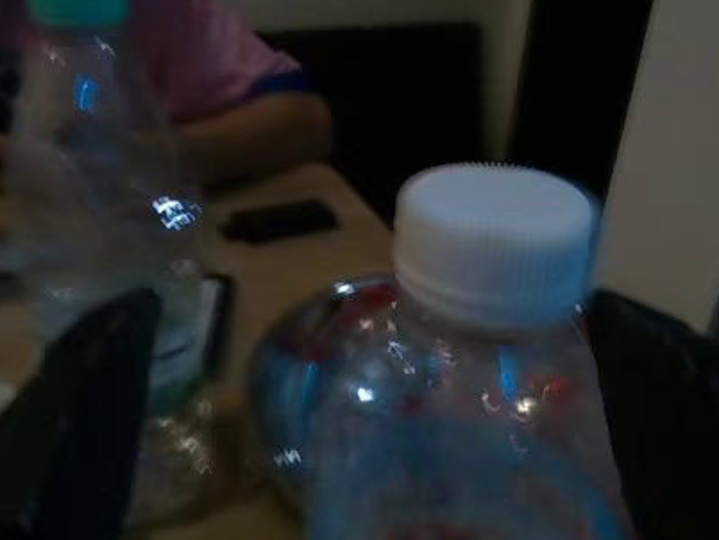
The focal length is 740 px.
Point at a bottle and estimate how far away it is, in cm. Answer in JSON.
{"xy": [106, 211], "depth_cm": 24.6}
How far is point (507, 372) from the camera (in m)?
0.113
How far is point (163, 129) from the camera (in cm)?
25.6
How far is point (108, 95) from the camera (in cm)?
24.1
